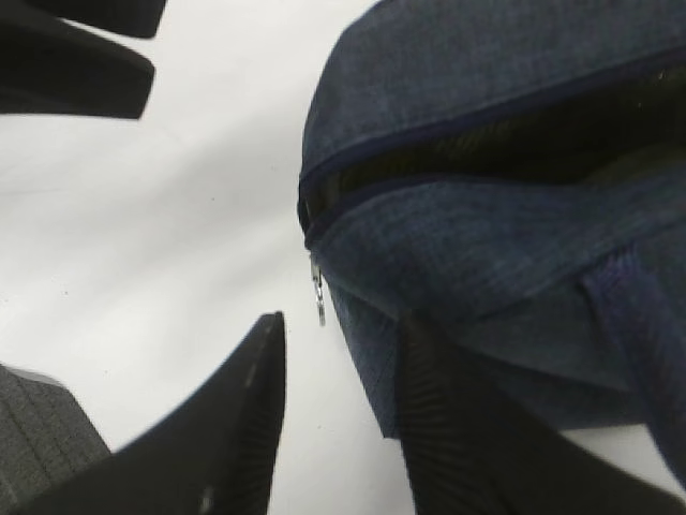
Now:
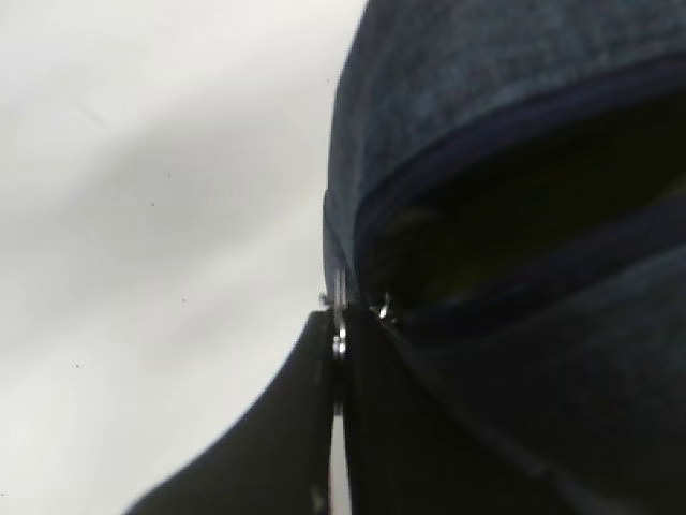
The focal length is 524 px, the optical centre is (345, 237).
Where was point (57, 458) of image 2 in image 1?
[140, 351]
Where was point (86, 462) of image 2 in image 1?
[157, 355]
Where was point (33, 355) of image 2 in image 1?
[129, 290]
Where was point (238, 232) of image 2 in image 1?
[266, 220]
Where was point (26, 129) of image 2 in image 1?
[131, 146]
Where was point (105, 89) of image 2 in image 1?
[185, 119]
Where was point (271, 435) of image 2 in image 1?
on the gripper
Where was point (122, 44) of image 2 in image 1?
[199, 87]
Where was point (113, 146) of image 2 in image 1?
[188, 159]
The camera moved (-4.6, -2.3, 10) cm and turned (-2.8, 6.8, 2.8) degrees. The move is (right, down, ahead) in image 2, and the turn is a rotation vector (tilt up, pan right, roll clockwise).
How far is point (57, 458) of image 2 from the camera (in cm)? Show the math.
Match in image 1: (140, 351)
Lens distortion: small
Without the rotation = (140, 351) rotated by (2.8, -6.8, -2.8) degrees = (73, 342)
Parallax in y = 342 - 458 = -116 px
Pixels from centre = 342 - 237 = 105 px
Depth = (focal length · move down - pixels from centre · move ahead) / parallax = (524 · (-2.3) - 105 · 10) / (-116) = (-1205.2 - 1050) / (-116) = -2255.2 / (-116) = 19.4 cm
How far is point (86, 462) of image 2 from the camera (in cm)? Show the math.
Match in image 1: (157, 355)
Lens distortion: small
Without the rotation = (157, 355) rotated by (2.8, -6.8, -2.8) degrees = (92, 345)
Parallax in y = 345 - 462 = -117 px
Pixels from centre = 345 - 237 = 108 px
Depth = (focal length · move down - pixels from centre · move ahead) / parallax = (524 · (-2.3) - 108 · 10) / (-117) = (-1205.2 - 1080) / (-117) = -2285.2 / (-117) = 19.5 cm
